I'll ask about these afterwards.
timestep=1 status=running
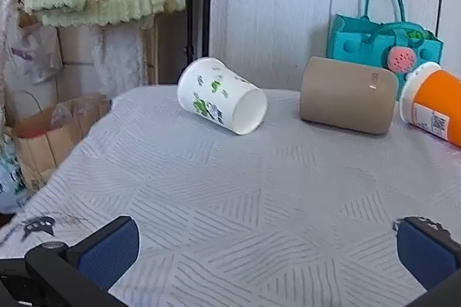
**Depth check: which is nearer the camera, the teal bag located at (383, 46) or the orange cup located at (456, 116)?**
orange cup

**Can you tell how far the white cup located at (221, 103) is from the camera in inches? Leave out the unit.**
16.3

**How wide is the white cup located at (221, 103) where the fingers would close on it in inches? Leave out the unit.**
2.3

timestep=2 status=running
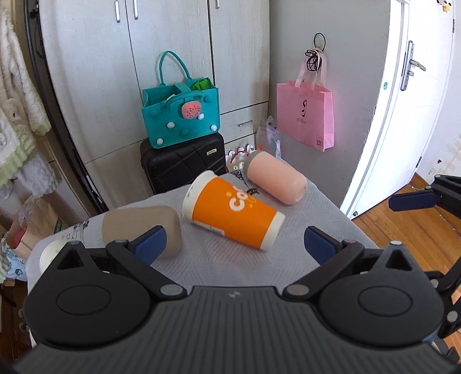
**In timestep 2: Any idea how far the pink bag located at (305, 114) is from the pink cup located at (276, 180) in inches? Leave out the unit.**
25.6

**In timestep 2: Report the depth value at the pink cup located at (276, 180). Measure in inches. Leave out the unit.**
14.1

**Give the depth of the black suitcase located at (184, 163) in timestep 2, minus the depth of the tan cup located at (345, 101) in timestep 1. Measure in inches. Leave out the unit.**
16.8

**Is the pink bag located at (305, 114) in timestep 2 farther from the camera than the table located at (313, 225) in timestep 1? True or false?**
True.

